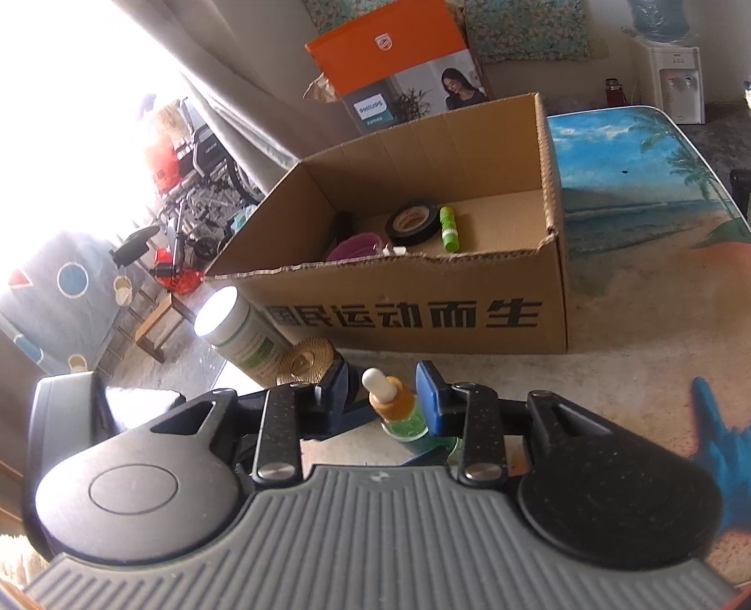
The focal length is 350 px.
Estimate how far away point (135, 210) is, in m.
1.976
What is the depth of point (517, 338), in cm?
23.2
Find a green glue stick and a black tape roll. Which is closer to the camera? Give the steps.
Green glue stick: pixel (449, 236), depth: about 35.9 cm
Black tape roll: pixel (413, 223), depth: about 42.9 cm
Comparison: 35.9 < 42.9
Answer: green glue stick
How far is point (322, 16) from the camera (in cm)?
141.5
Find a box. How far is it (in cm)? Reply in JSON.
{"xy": [494, 297], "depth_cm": 20.4}
